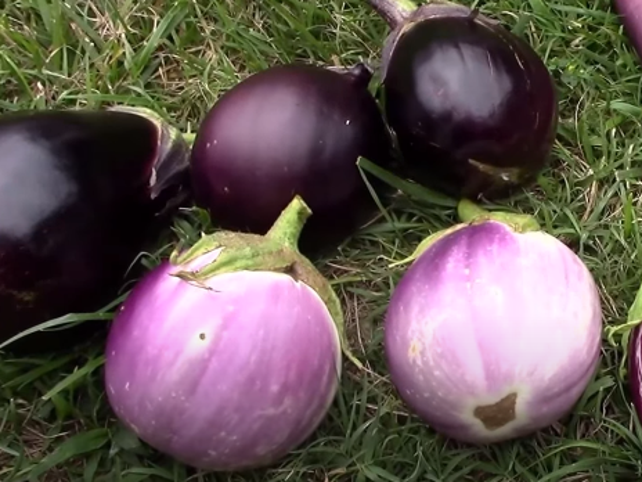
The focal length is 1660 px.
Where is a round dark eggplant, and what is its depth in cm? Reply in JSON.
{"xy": [292, 151], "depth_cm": 81.8}
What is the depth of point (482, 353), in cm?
77.7
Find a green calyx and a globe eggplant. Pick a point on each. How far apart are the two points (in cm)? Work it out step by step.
Green calyx: pixel (266, 259), depth ≈ 80.3 cm
Globe eggplant: pixel (227, 349), depth ≈ 77.3 cm
Difference in the image plane ≈ 4.4 cm
Depth difference = 80.3 - 77.3 = 3.0 cm
Distance = √(difference in the image plane² + depth difference²) = √(4.4² + 3.0²) = 5.3 cm
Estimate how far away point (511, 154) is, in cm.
84.0
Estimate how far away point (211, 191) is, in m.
0.830
